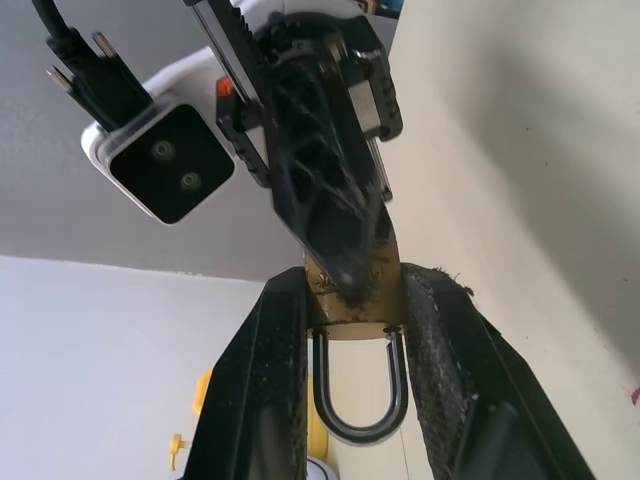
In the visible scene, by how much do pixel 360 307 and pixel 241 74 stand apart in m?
0.075

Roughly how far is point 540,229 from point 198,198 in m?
0.162

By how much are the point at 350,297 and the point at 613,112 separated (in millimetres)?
142

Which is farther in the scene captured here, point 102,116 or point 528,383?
point 102,116

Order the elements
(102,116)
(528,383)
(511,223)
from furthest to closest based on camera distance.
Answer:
(511,223) → (102,116) → (528,383)

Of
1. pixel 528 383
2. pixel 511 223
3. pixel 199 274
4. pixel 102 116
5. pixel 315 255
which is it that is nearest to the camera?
pixel 528 383

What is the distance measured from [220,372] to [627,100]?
174 mm

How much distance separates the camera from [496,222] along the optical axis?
0.756ft

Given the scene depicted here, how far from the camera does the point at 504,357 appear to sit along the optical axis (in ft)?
0.214

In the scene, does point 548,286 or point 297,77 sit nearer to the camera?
point 297,77

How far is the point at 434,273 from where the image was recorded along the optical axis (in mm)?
85

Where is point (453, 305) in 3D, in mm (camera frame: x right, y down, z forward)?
(25, 12, 73)

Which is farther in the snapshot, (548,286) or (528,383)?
(548,286)

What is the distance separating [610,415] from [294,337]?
133 millimetres

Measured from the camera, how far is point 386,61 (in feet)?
0.429

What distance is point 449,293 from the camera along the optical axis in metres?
0.076

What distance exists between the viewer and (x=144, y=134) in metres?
0.151

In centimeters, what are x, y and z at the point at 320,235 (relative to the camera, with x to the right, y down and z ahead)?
(0.0, -0.2, 8.9)

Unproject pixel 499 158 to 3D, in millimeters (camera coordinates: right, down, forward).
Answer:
(108, -51, 237)

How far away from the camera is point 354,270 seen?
8.8 cm

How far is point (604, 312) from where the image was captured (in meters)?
0.145

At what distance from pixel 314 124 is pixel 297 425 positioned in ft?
0.218

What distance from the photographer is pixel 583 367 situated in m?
0.150
